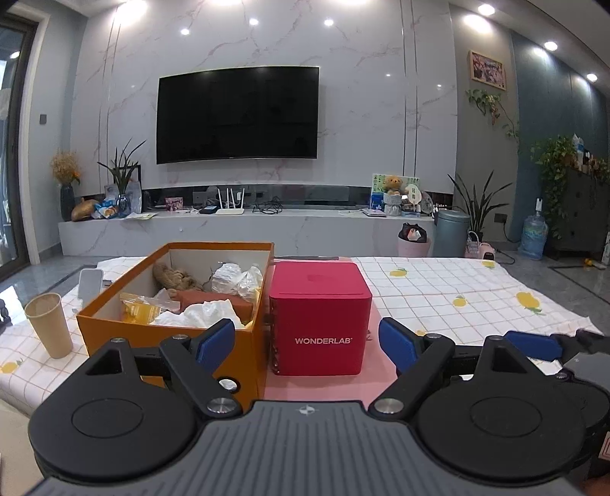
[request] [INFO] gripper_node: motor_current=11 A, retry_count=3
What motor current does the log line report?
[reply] 11 A
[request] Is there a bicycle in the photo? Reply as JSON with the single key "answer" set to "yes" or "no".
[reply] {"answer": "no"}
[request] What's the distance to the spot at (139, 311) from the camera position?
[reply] 0.30 meters
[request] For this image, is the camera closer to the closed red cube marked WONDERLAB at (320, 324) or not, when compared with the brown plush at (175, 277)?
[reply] Yes
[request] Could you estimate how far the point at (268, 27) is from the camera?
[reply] 1.60 meters
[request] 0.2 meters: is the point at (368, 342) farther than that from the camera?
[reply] Yes
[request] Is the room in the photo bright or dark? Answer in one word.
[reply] Bright
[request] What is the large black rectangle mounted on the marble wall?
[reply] a television
